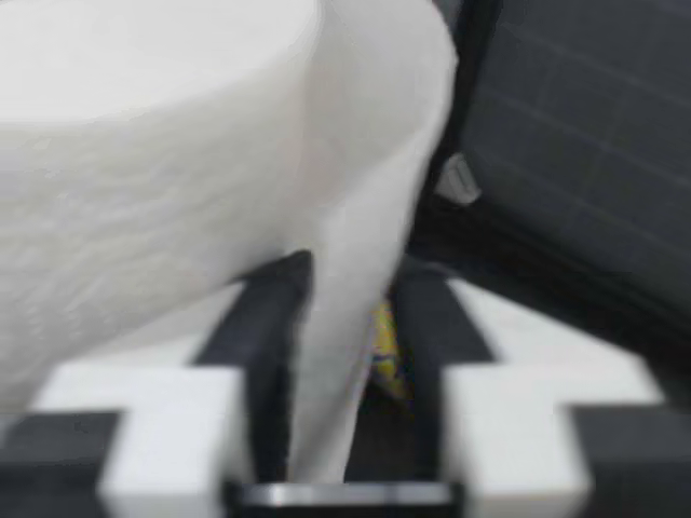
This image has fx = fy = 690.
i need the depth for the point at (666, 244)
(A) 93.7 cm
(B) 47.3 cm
B

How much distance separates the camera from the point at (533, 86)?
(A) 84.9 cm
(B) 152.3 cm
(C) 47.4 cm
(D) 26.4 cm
C

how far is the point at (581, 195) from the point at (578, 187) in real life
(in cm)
0.7 cm

